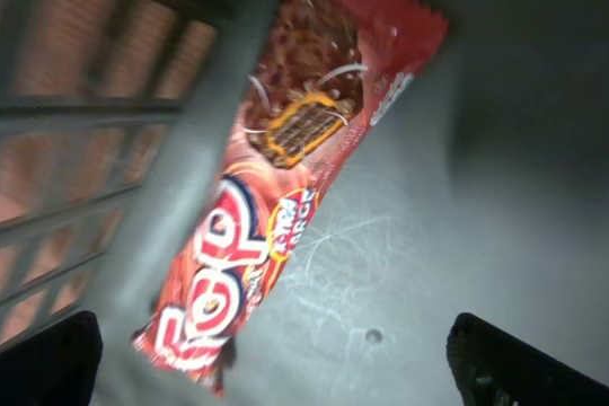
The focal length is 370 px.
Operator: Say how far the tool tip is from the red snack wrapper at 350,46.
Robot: 3.5 inches
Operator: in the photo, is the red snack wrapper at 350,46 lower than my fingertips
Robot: no
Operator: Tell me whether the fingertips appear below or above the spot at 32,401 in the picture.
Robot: above
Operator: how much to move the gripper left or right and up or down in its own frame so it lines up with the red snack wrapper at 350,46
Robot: 1.0 inches right, then 2.6 inches up
